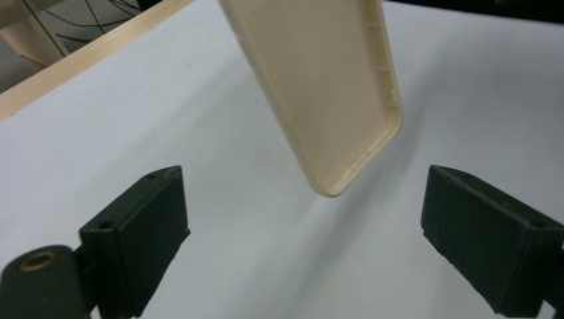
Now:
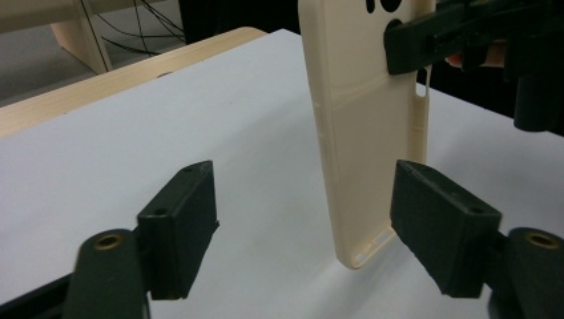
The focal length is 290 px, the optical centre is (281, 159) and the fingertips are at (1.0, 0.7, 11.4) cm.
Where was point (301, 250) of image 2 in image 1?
[281, 194]
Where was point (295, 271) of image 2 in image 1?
[278, 216]
